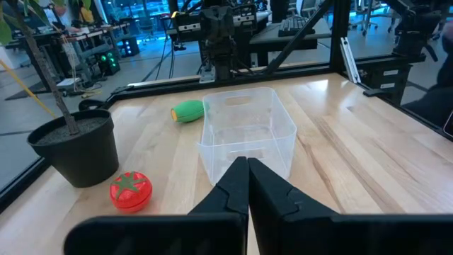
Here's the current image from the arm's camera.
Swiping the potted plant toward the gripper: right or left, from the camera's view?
right

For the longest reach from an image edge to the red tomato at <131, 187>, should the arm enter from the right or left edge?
right

